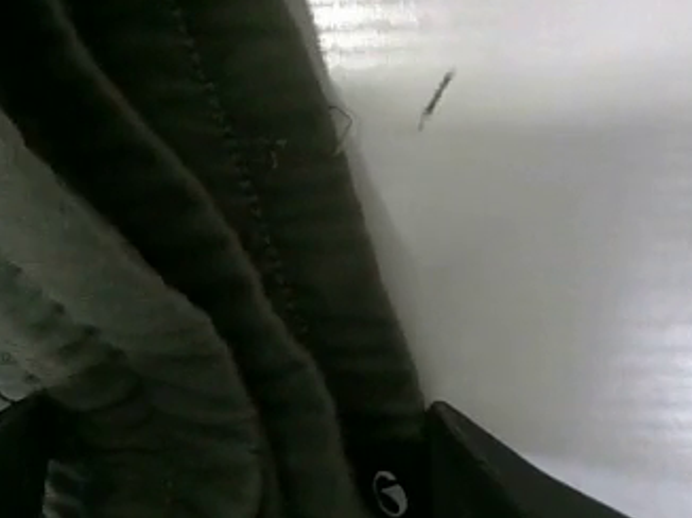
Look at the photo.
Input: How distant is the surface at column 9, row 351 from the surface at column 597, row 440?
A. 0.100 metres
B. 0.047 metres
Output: A.
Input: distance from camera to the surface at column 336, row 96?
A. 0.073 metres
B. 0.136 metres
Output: B.
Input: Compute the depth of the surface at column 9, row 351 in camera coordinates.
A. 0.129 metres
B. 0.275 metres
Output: A.
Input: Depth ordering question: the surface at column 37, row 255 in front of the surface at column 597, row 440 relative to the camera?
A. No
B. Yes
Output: B.
